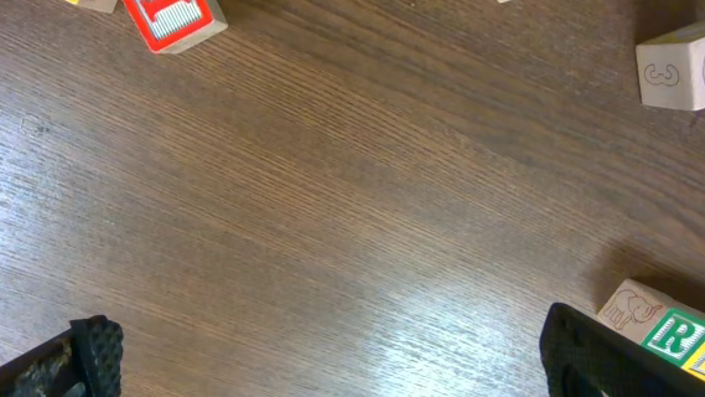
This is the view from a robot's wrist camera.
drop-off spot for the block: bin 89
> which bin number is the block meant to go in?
bin 89
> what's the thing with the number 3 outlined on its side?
a wooden toy block
> pointing at the red-lettered cube seen at (171, 9): required horizontal and vertical move
Reply in plain English.
2 inches left and 3 inches up in the gripper's own frame.
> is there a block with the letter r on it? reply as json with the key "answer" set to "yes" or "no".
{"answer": "yes"}
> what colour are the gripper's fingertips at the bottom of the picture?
the gripper's fingertips are black.
